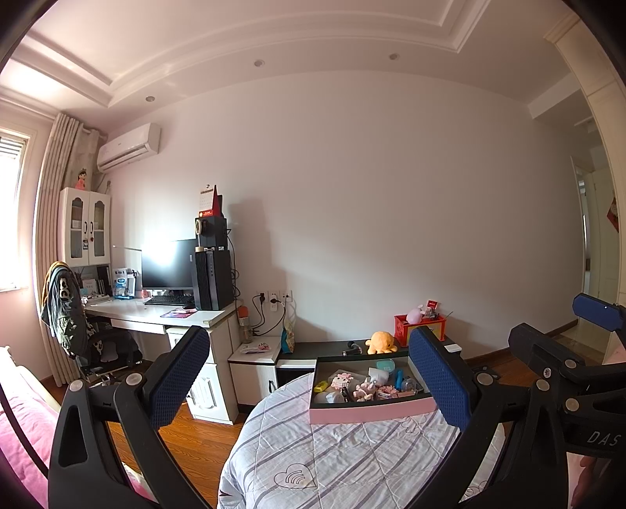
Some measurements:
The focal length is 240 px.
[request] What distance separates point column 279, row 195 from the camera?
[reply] 1.69 m
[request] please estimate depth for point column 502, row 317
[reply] 1.57 m
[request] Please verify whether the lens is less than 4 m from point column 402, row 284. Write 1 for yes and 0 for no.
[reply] 1
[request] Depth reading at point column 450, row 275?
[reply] 1.61 m
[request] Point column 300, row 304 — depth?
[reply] 1.68 m
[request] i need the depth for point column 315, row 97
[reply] 1.66 m
